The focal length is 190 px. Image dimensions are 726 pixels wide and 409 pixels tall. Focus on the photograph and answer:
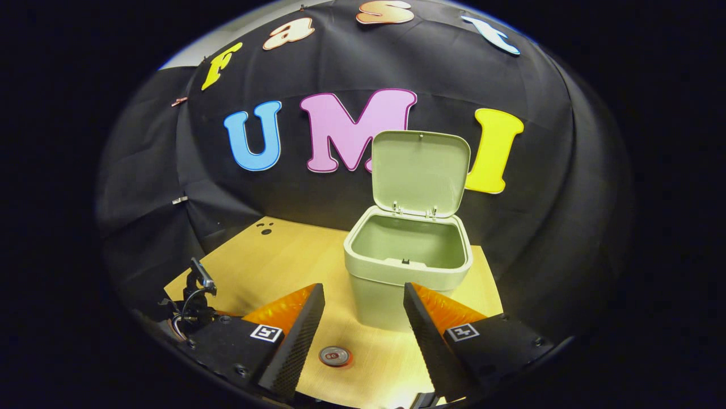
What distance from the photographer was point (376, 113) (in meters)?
0.451

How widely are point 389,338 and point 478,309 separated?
271mm

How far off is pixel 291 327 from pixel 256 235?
0.804 m

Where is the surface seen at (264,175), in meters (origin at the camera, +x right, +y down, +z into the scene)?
(-0.413, -0.160, 0.666)

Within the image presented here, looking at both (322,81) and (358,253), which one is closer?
(358,253)

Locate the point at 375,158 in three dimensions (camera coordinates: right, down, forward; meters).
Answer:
(0.025, -0.118, 0.358)

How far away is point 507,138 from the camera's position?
0.375 metres

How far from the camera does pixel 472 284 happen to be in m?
0.466

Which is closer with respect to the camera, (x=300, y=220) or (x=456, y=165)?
(x=456, y=165)

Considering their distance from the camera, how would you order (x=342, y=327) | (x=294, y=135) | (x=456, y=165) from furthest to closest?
(x=294, y=135), (x=342, y=327), (x=456, y=165)

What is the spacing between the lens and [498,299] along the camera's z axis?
37.9cm

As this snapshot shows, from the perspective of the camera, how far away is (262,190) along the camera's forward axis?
0.717 meters

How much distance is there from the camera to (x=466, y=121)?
0.398 m

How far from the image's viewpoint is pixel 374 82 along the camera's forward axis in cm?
39.9

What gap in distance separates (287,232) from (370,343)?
25.23 inches

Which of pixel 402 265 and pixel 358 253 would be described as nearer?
pixel 402 265

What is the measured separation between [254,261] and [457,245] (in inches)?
25.87

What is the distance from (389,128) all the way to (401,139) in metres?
0.183

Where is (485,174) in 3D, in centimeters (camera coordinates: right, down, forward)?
(37.8, -12.5, 46.1)

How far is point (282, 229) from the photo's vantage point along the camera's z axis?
2.612 feet

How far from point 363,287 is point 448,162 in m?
0.298

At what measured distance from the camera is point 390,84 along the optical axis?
394 mm

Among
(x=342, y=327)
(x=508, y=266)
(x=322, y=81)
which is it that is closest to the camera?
(x=342, y=327)
